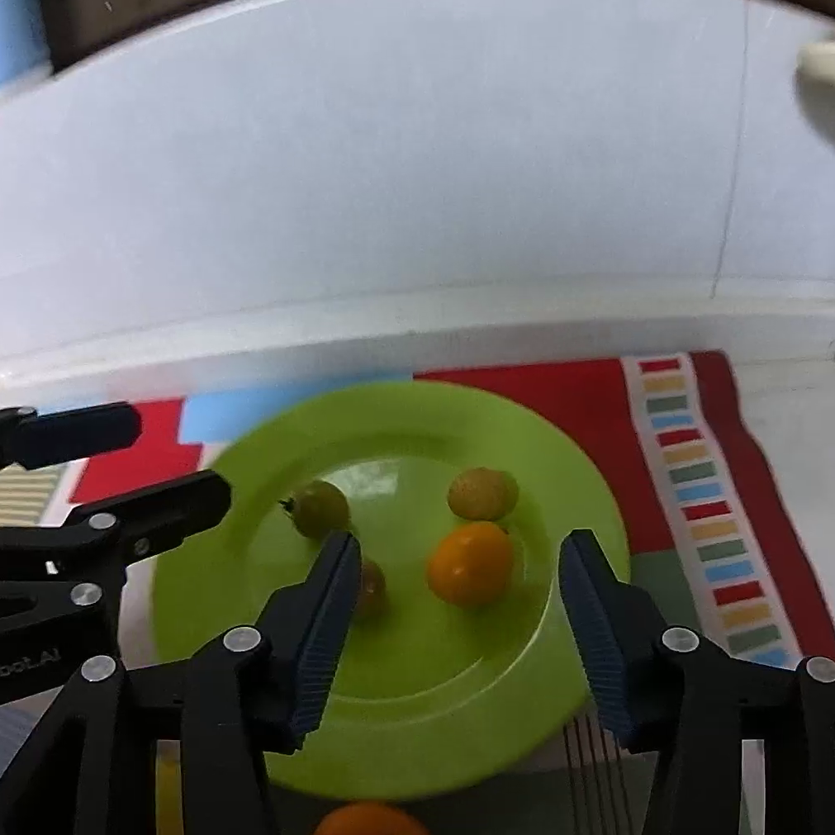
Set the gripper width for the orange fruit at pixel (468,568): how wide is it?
34 millimetres
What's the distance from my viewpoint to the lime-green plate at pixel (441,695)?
174 millimetres
